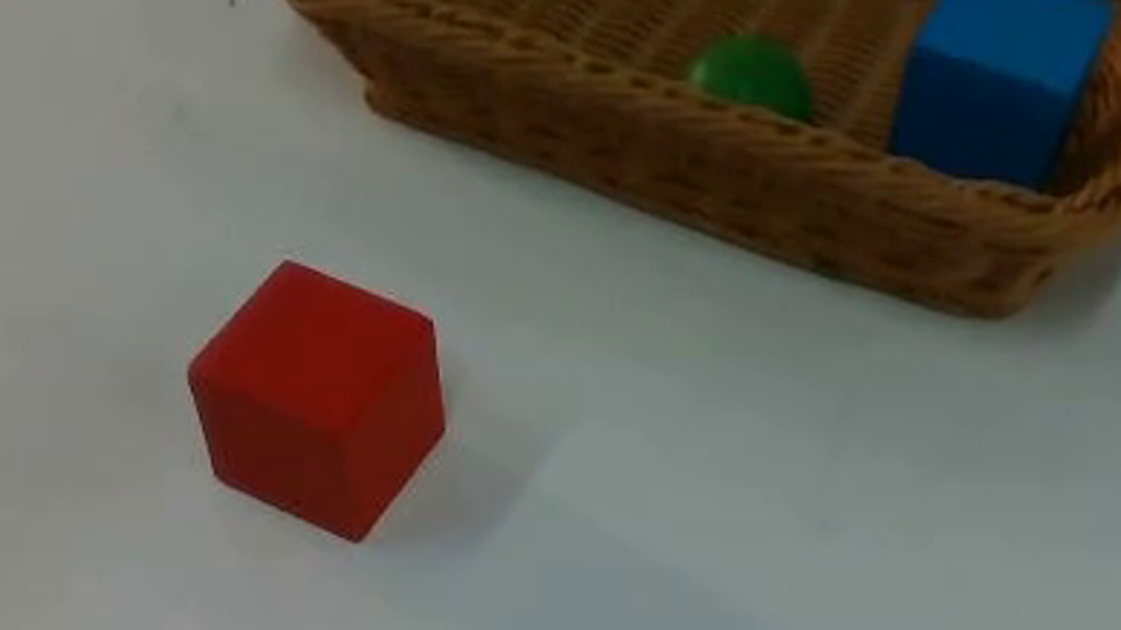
Accounting for perspective, the smaller of the red cube seen at (316, 397) and the basket seen at (660, 151) is the red cube.
If the blue cube seen at (1001, 65) were picked up and set down at the basket seen at (660, 151), it would have traveled across the image to the left.
The red cube seen at (316, 397) is the target; the vertical direction the basket seen at (660, 151) needs to travel in the image is down.
If the red cube seen at (316, 397) were picked up and set down at the blue cube seen at (1001, 65), it would have traveled across the image to the right.
The vertical direction in the picture that takes the red cube seen at (316, 397) to the blue cube seen at (1001, 65) is up.
